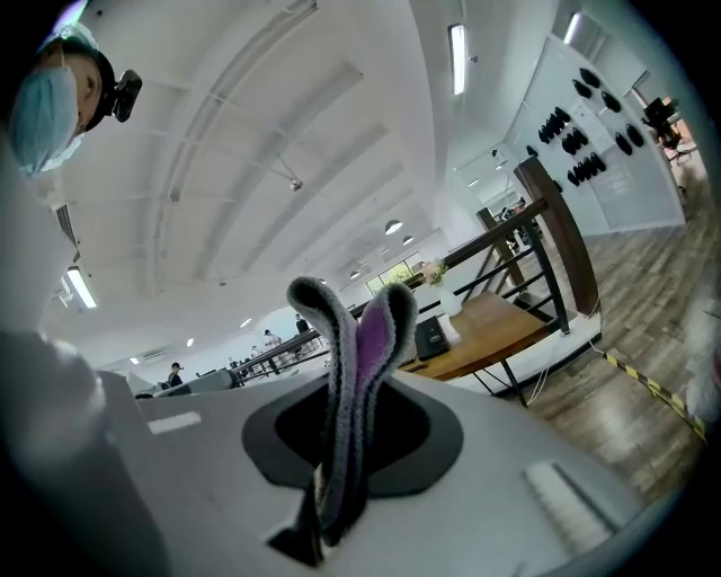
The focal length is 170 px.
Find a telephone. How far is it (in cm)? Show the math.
Location: (430, 337)
Endpoints: (416, 345), (443, 333)
Span in the image = √((443 - 416)² + (345 - 333)²) = 30 px
True span ≈ 15.1 cm
Distance = focal length × true span / span in the image = 170 × 15.1 / 30 = 85.6 cm
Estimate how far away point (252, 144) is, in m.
2.267
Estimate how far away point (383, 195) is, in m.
5.352
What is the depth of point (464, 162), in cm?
323.5
